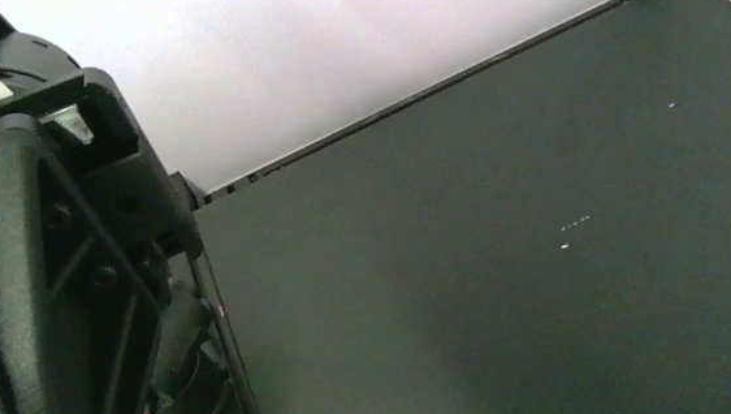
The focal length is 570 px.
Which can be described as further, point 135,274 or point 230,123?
point 230,123

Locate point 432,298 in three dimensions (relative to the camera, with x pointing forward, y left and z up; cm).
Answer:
(51.2, -6.1, -8.3)

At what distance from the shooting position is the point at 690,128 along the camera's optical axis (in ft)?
1.877

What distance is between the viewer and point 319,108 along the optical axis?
739 mm

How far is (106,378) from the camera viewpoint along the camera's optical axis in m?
0.127

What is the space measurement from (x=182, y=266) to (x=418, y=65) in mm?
396

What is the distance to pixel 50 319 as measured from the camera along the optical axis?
4.49 inches

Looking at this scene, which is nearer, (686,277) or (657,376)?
(657,376)

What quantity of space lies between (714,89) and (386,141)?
1.213ft

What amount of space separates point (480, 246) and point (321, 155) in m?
0.234

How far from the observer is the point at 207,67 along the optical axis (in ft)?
2.102

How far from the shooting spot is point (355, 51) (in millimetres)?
705

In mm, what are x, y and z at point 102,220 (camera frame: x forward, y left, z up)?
(153, 70, -4)

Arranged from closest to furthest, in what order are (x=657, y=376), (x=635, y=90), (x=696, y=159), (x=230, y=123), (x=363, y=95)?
(x=657, y=376) < (x=696, y=159) < (x=635, y=90) < (x=230, y=123) < (x=363, y=95)

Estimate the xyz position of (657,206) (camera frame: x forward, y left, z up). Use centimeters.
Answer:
(51.9, -27.6, 0.1)

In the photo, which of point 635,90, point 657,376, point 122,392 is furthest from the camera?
point 635,90

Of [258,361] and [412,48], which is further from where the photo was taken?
[412,48]

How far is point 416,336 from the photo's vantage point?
0.490m

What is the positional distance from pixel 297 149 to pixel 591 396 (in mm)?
487

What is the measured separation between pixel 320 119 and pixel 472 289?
346 millimetres

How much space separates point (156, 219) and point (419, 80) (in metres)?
0.653

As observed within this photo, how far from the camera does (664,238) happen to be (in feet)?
1.626

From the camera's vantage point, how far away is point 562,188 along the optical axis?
55.9 cm
